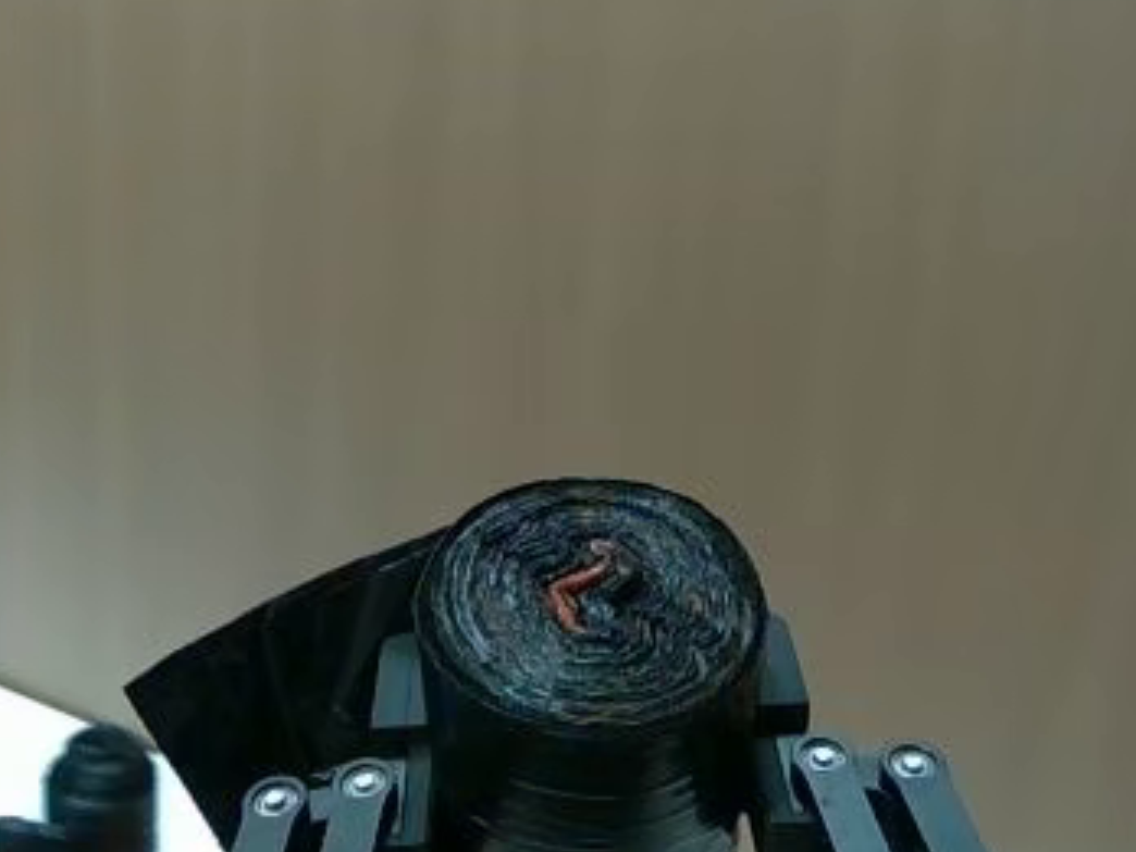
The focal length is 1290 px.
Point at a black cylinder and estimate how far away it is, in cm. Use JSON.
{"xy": [585, 608], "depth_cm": 13.7}
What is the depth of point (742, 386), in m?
0.50
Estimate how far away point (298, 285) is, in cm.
58.1
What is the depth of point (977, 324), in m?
0.46
